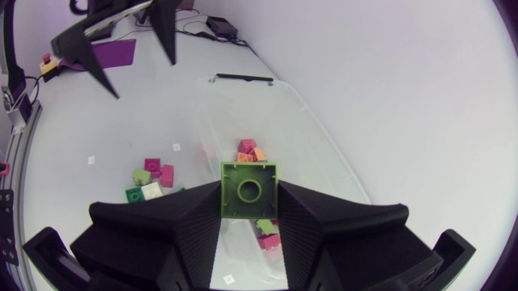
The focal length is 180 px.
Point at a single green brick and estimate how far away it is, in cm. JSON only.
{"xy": [248, 187], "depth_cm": 10.1}
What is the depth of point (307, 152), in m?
0.314
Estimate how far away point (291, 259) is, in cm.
6.5
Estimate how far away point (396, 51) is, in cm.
33.9
